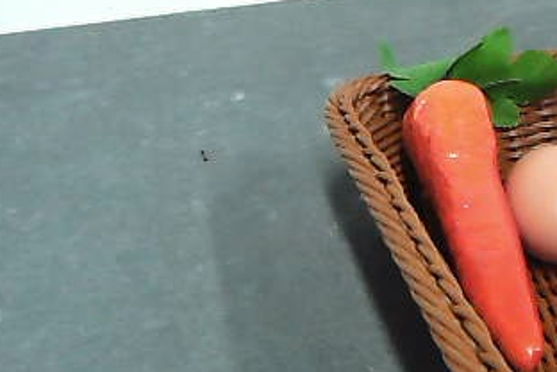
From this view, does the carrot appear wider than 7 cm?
No.
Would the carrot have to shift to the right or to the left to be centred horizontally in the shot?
Left.
